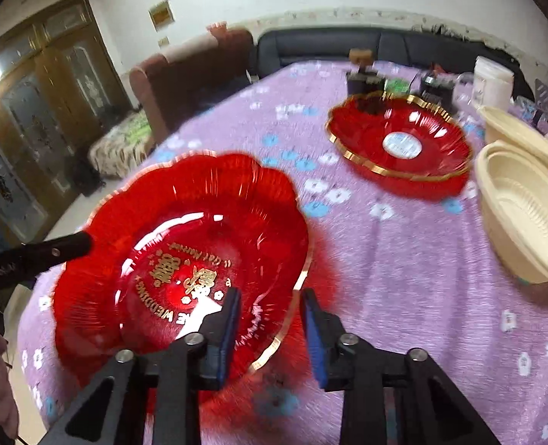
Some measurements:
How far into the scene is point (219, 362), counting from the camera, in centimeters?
6.6

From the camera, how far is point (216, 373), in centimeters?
6.2

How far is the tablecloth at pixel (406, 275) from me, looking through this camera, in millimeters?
132

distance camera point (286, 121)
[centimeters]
29.8

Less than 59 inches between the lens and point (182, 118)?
Yes.

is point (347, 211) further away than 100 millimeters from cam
Yes.

